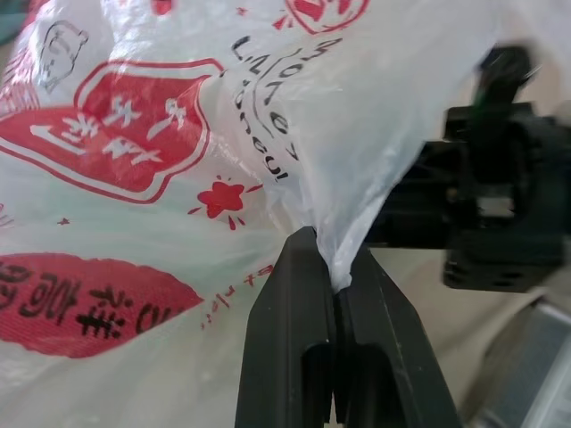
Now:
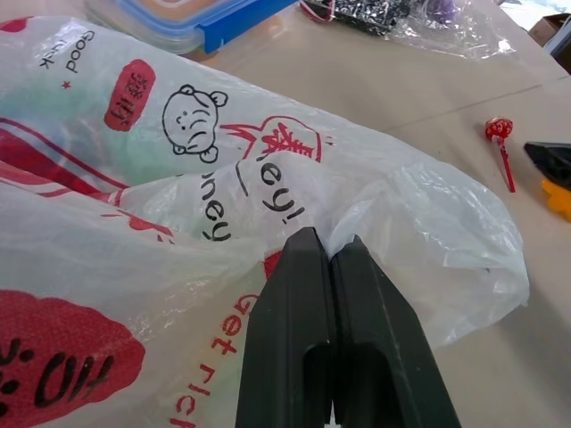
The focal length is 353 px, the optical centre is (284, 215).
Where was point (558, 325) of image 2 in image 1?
out of view
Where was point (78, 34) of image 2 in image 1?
out of view
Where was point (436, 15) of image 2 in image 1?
out of view
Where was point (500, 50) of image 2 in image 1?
out of view
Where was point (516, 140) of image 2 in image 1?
out of view
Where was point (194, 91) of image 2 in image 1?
out of view
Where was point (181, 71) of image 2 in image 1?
out of view
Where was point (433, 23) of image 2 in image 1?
out of view
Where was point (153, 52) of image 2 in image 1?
out of view
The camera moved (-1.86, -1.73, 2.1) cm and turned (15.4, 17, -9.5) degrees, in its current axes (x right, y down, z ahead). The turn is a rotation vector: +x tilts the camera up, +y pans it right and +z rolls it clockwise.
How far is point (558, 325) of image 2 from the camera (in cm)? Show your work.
Match in image 1: out of view, so can't triangulate
Depth: about 26.4 cm
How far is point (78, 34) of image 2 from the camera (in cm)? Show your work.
Match in image 1: out of view, so can't triangulate
Depth: about 18.3 cm
